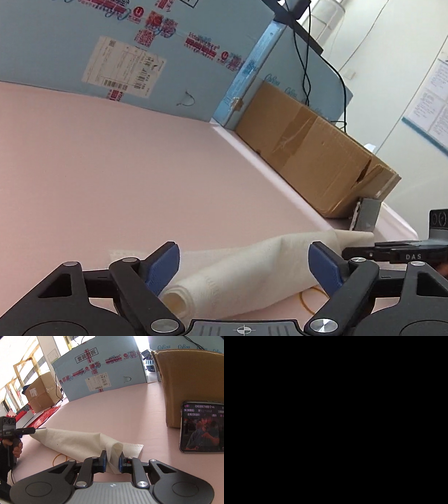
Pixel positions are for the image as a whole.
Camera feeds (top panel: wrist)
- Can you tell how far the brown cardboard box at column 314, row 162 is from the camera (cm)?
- 49.3 cm
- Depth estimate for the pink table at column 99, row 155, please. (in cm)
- 25.4 cm
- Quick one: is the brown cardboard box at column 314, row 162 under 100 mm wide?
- no
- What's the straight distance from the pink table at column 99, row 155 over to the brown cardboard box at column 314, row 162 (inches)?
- 14.5 in
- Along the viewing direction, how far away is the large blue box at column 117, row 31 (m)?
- 0.319 m
